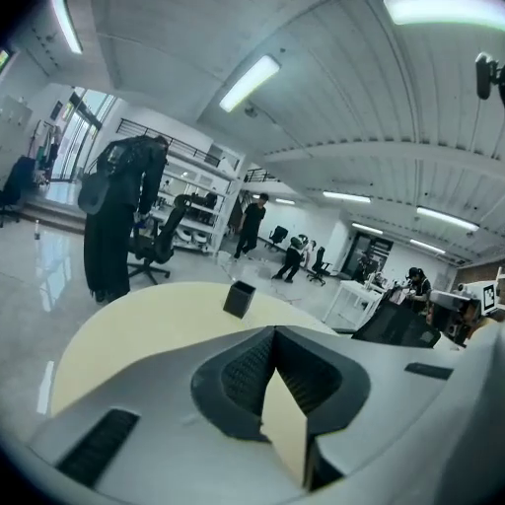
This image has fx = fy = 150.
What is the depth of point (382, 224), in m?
4.360
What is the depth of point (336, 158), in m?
2.478
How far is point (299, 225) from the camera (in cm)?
517.6
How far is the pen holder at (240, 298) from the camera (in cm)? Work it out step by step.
Physical size ≈ 9.6 cm
Edges: (228, 293), (250, 304)
Size in the image = √((250 − 228)² + (304 − 293)²) = 25 px
Depth = focal length × physical size ÷ size in the image = 150 × 9.6 ÷ 25 = 57.6 cm
